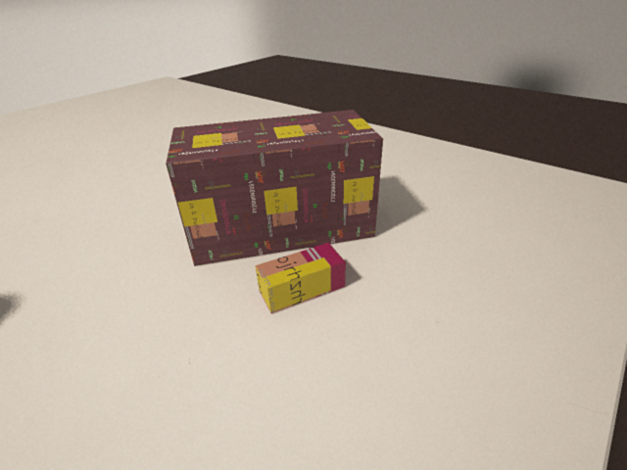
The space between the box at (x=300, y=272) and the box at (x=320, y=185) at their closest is 2.9 cm.
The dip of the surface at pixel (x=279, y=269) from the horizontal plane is 0°.
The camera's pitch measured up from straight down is 54°.
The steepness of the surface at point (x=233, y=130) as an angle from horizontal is 0°.
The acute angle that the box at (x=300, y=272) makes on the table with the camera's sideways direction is 26°.
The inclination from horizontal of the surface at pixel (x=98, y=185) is 0°.
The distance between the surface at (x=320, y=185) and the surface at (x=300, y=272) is 7.3 cm.
